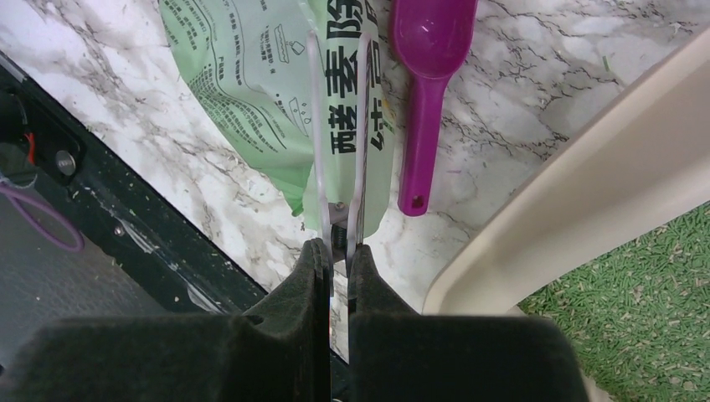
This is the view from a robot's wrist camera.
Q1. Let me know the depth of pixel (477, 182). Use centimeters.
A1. approximately 30.4 cm

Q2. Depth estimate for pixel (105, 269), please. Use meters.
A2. approximately 0.469 m

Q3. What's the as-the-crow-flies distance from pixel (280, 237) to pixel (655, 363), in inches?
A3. approximately 13.6 in

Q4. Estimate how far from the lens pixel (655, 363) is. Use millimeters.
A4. approximately 290 mm

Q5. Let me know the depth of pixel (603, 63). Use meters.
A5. approximately 0.256 m

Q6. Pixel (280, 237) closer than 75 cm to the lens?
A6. yes

